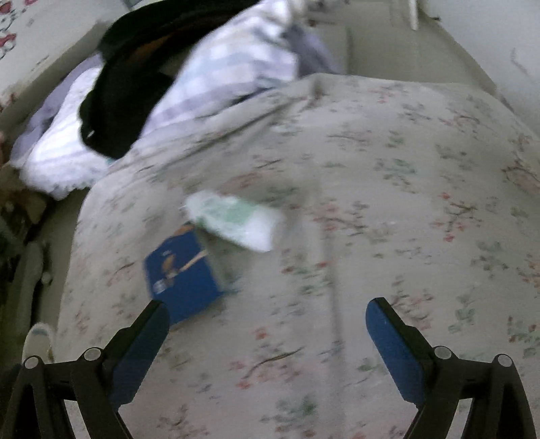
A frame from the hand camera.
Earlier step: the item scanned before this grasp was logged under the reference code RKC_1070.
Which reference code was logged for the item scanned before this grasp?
The logged reference code was RKC_1070.
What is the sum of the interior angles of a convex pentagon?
540 degrees
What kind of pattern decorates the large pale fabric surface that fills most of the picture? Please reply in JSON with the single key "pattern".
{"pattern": "floral"}
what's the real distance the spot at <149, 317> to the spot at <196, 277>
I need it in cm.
around 9.1 centimeters
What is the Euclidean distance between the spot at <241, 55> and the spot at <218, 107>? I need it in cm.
around 6.9 centimeters
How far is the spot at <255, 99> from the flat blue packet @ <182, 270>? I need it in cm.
around 19.9 centimeters
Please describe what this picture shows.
Two small objects, one blue and flat and the other white and green, lie on a pale patterned fabric surface in front of dark gripper fingers, with bundled cloth in the background.
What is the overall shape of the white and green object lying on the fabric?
Elongated and roughly cylindrical
